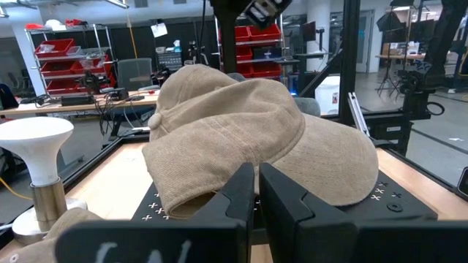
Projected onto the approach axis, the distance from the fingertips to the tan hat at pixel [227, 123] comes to 5.6 cm.
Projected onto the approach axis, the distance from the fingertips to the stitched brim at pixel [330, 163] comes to 6.4 cm.
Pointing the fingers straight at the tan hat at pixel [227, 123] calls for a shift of 1.6 cm left and 0.8 cm up.
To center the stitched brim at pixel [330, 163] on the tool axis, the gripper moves 6.1 cm right and 2.7 cm down.
